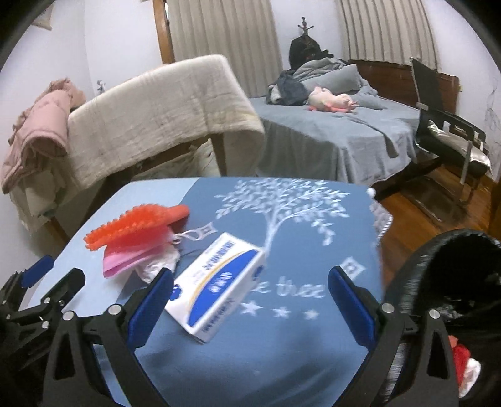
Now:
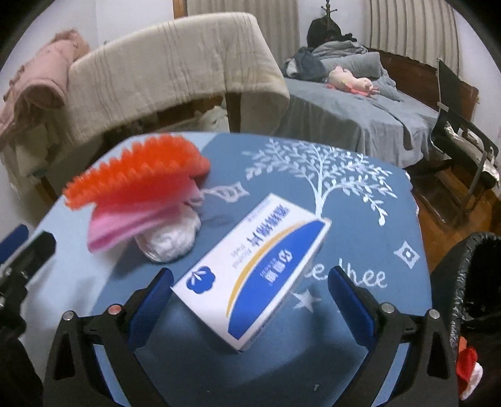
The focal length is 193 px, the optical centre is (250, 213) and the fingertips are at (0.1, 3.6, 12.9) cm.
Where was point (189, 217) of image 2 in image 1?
[170, 252]
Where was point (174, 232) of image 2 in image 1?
[159, 263]
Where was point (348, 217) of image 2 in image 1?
[295, 242]
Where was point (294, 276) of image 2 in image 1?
[230, 290]
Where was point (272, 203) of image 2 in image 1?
[223, 240]
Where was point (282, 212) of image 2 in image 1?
[230, 245]
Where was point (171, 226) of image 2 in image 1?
[157, 260]
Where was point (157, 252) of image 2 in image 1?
[150, 277]
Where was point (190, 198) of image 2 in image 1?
[171, 239]
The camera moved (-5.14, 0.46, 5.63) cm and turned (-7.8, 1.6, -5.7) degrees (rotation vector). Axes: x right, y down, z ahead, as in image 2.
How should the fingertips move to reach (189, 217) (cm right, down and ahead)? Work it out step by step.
Match in image 1: (170, 252)
Lens distortion: too large to triangulate
Estimated depth: about 15.0 cm
Right of the camera: about -4.9 cm
Down from the camera: about 0.3 cm
From the fingertips = (right, down, depth) - fingertips = (-4.9, 0.3, 15.0) - (0.1, 3.6, 12.9) = (-5.0, -3.3, 2.1) cm
Would closing now pinch that exact spot? no
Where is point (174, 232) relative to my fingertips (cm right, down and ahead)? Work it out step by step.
Match in image 1: (159, 263)
Lens distortion: too large to triangulate
Estimated depth: about 13.6 cm
Right of the camera: about -5.7 cm
Down from the camera: about 1.4 cm
From the fingertips = (right, down, depth) - fingertips = (-5.7, 1.4, 13.6) - (0.1, 3.6, 12.9) = (-5.8, -2.2, 0.7) cm
Would closing now pinch that exact spot? no
